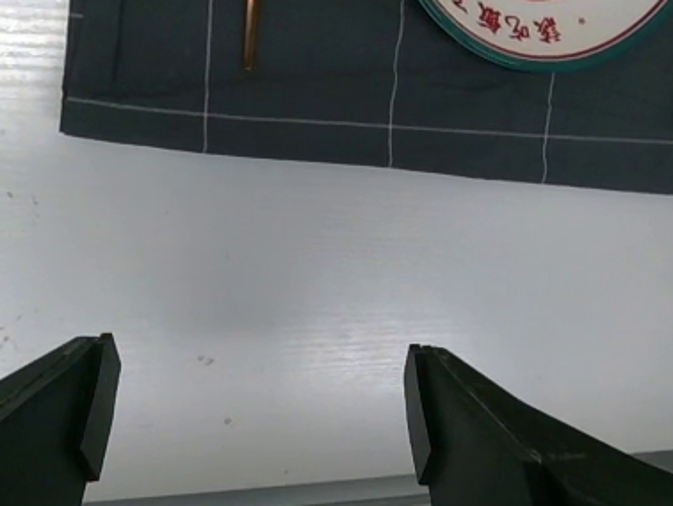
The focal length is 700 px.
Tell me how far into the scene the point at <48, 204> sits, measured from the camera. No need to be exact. Around 33 cm
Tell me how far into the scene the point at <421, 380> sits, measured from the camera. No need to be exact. Around 14 cm
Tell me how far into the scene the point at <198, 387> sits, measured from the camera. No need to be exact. Around 38 cm
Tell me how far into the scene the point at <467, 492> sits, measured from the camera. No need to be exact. Around 11 cm
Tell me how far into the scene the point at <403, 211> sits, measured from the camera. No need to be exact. Around 40 cm
